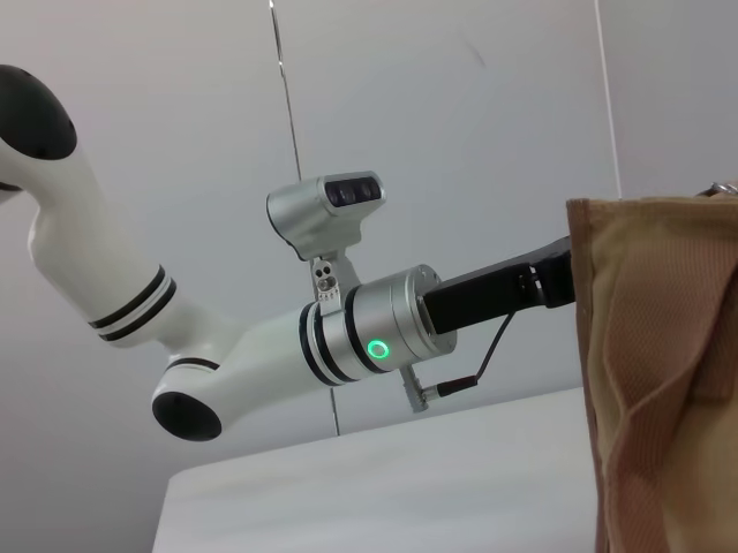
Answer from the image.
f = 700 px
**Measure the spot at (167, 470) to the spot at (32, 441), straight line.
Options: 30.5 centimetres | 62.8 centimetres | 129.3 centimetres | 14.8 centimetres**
14.8 centimetres

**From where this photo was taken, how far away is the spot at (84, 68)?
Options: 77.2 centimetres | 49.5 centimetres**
77.2 centimetres

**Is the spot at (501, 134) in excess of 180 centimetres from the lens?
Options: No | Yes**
No

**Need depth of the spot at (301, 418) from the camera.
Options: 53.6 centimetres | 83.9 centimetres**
83.9 centimetres

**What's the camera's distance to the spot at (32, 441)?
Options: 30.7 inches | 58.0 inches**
30.7 inches

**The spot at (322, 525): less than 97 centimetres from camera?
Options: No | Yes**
Yes

